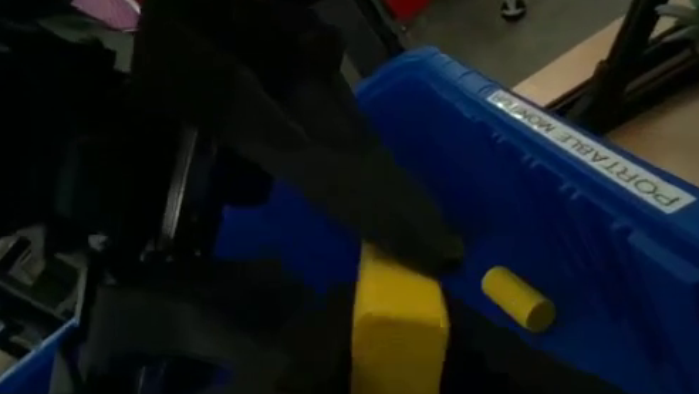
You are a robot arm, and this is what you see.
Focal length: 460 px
<question>Using depth, how far is the yellow cylinder at pixel (509,290) from the yellow block at pixel (401,327)?</question>
<answer>Approx. 12.6 in.</answer>
<question>Which is nearest the camera out of the yellow block at pixel (401,327) and the yellow cylinder?</question>
<answer>The yellow block.</answer>
<question>How big is the yellow cylinder along its longest side?</question>
<answer>Approx. 2.6 in.</answer>
<question>I'm about to grab the yellow cylinder. How wide is it?</question>
<answer>Approx. 1.1 in.</answer>
